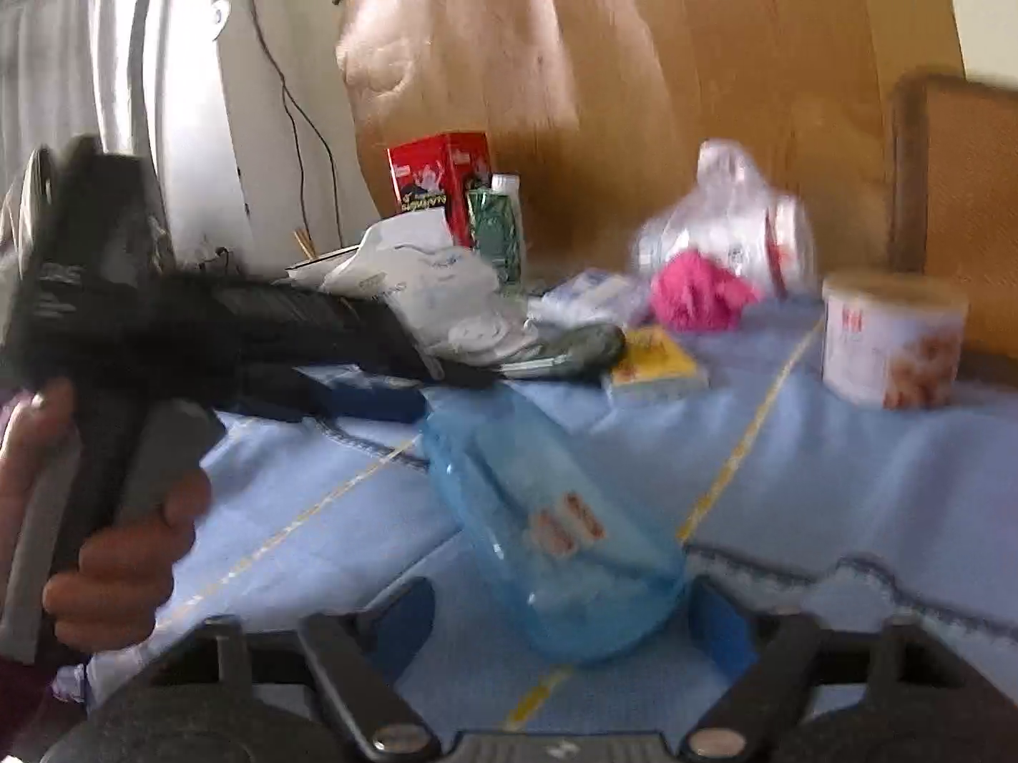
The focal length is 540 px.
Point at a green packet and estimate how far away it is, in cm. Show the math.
Position in the image: (494, 230)
Edge pixels: (473, 241), (518, 230)
Size in pixels = √((518 - 473)² + (241 - 230)²) = 46 px
Real size ≈ 4.4 cm
Distance = focal length · real size / size in pixels = 540 · 4.4 / 46 = 51.7 cm
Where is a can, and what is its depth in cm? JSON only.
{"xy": [892, 350], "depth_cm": 20.9}
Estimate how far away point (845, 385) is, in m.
0.237
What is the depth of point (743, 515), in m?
0.172
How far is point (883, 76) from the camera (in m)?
0.305
